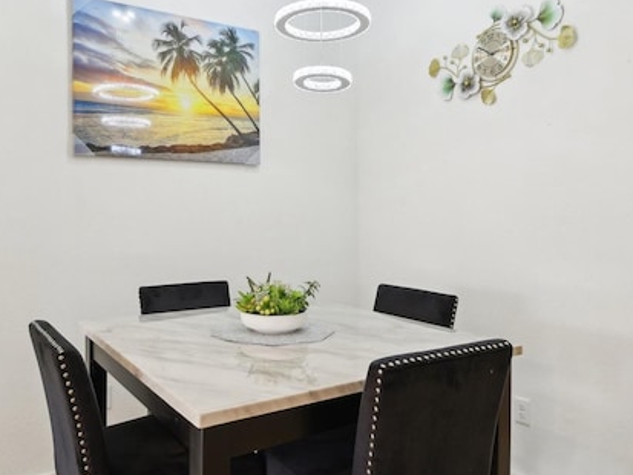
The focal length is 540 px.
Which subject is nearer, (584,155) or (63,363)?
(63,363)

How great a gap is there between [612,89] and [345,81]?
3.43ft

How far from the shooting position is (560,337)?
7.92 ft

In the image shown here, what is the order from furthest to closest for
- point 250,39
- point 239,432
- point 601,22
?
point 250,39, point 601,22, point 239,432

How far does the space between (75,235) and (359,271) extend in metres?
1.73

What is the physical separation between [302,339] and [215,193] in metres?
1.31

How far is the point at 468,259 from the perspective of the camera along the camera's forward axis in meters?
2.79

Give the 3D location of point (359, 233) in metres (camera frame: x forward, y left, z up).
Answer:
(3.42, -0.26, 0.03)

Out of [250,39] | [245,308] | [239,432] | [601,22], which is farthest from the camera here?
[250,39]

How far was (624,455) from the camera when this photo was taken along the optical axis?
222 centimetres

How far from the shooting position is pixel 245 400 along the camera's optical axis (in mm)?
1214

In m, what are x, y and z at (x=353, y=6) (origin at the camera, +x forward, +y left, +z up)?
(1.70, -0.11, 0.73)

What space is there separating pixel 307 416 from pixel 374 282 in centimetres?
203

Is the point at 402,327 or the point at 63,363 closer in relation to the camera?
the point at 63,363

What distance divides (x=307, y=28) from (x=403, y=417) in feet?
8.86

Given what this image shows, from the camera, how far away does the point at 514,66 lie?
8.38 ft

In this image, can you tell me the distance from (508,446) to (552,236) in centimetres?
107

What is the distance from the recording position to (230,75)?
9.37 ft

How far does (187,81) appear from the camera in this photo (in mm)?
2707

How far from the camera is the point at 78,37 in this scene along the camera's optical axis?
7.79 ft

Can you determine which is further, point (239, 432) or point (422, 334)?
point (422, 334)

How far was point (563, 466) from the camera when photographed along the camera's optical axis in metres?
2.42

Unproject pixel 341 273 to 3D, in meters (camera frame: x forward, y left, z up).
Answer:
(3.37, -0.14, -0.22)
